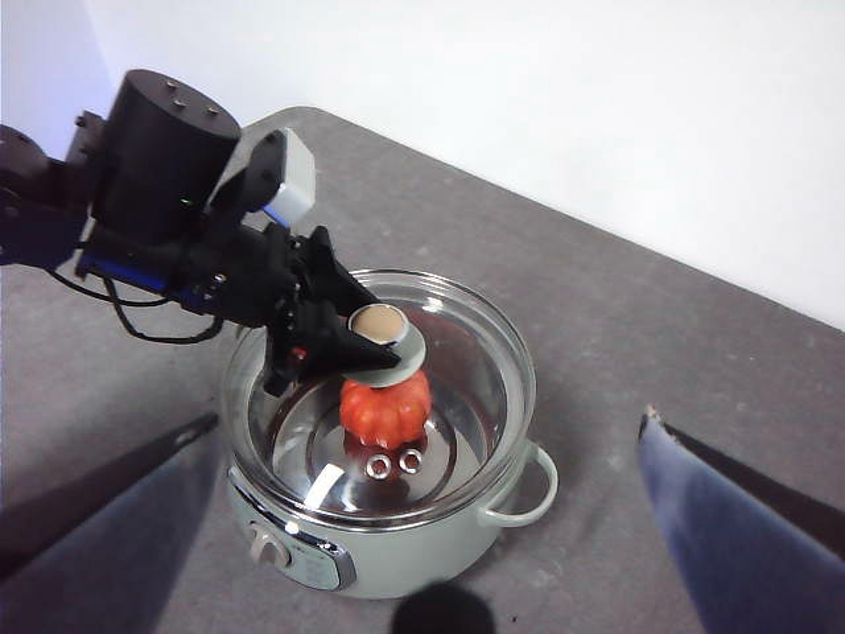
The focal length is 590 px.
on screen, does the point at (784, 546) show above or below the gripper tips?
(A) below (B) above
A
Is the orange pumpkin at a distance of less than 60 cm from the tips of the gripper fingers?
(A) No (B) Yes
B
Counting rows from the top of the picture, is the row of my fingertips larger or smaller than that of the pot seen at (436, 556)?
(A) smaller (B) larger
A
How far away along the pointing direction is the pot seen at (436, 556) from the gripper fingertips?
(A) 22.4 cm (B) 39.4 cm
A
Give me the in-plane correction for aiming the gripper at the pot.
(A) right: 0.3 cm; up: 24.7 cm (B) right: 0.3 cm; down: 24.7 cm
B
